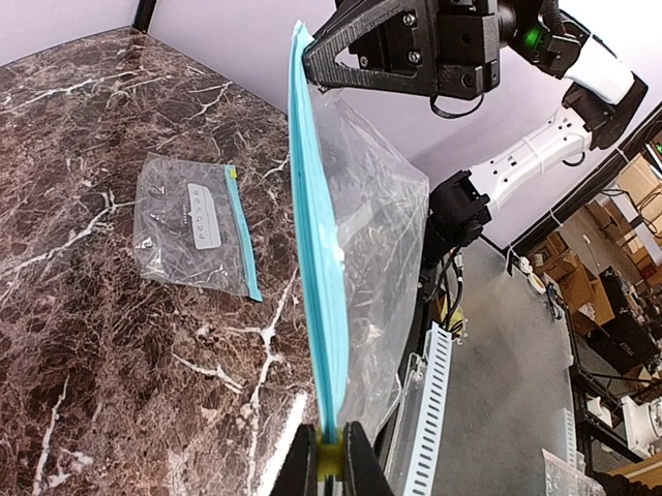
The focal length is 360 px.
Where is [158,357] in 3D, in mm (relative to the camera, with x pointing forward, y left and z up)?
(279, 143, -94)

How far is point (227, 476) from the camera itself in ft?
0.800

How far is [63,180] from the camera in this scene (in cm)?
32.3

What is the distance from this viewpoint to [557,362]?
601 millimetres

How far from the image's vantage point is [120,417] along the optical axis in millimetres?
231

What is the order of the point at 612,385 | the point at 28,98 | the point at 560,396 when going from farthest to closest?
the point at 612,385 → the point at 560,396 → the point at 28,98

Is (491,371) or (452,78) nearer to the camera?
(452,78)

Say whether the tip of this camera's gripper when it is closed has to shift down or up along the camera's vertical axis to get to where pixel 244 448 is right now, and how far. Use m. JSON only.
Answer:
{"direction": "down", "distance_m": 0.117}

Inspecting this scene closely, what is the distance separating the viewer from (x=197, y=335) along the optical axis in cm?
31.0

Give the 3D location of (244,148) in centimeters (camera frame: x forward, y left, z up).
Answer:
(51.2, 11.7, 15.3)

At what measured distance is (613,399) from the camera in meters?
0.610

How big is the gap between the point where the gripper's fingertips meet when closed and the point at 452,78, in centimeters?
17.9

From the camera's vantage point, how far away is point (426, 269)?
52.3cm

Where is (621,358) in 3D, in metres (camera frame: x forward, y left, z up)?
(2.568, -3.010, -1.093)

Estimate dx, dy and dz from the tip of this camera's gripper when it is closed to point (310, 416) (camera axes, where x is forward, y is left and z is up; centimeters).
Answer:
(22.3, 1.3, -10.7)

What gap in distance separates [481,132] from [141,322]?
656 millimetres

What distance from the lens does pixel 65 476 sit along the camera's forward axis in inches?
7.01

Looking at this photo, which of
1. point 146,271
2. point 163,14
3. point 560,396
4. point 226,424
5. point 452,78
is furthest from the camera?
point 163,14

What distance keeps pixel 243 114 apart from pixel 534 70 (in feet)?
1.775

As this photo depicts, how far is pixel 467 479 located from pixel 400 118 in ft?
2.059

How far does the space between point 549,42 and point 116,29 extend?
0.772 meters

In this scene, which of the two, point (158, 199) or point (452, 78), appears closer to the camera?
point (452, 78)

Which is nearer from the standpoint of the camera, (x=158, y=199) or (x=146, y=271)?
(x=146, y=271)

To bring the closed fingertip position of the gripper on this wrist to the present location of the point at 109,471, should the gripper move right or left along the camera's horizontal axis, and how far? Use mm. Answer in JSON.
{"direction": "left", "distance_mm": 165}

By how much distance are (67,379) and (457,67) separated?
1.148ft

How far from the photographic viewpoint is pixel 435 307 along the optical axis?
1.664 ft

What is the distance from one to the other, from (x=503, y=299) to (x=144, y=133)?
67.7 cm
